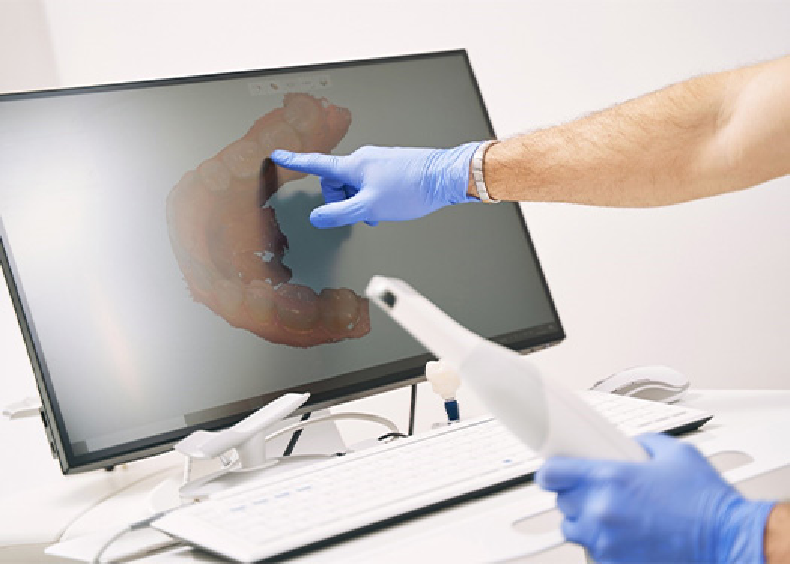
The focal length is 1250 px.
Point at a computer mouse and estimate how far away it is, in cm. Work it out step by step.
Position in the image: (646, 384)
Endpoints: (596, 382), (688, 384)
Apparent size = sqrt((688 - 596)^2 + (384 - 382)^2) = 92 px
Actual size ≈ 9.2 cm
Depth = focal length * actual size / apparent size = 1250 * 9.2 / 92 = 125.0 cm
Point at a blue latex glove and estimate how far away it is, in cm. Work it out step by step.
Position in the image: (384, 182)
Endpoints: (276, 163), (468, 178)
Apparent size = sqrt((468 - 276)^2 + (178 - 163)^2) = 193 px
Actual size ≈ 20.6 cm
Depth = focal length * actual size / apparent size = 1250 * 20.6 / 193 = 133.4 cm
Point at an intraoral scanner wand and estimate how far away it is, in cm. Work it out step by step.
Position in the image: (507, 382)
Endpoints: (369, 283), (637, 460)
Apparent size = sqrt((637 - 369)^2 + (460 - 283)^2) = 321 px
Actual size ≈ 22.0 cm
Depth = focal length * actual size / apparent size = 1250 * 22.0 / 321 = 85.7 cm
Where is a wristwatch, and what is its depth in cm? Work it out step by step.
Position in the image: (480, 172)
Endpoints: (480, 143), (485, 202)
Apparent size = sqrt((485 - 480)^2 + (202 - 143)^2) = 59 px
Actual size ≈ 6.3 cm
Depth = focal length * actual size / apparent size = 1250 * 6.3 / 59 = 133.5 cm
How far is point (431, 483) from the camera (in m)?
1.008
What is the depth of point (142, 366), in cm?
118.8
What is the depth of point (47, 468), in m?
1.738
